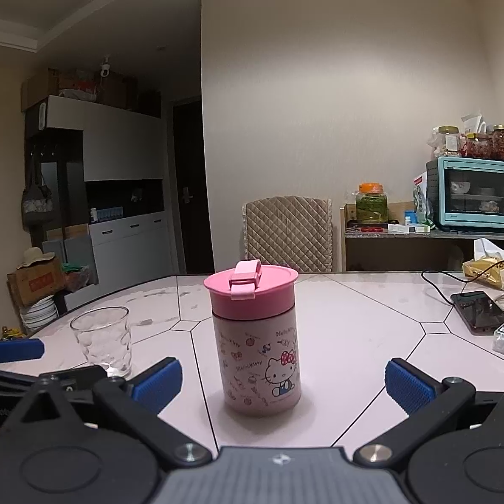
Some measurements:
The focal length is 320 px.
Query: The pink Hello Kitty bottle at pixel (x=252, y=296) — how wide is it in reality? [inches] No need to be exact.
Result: ~3 inches
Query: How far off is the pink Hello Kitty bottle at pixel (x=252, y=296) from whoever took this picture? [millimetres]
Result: ~253 millimetres
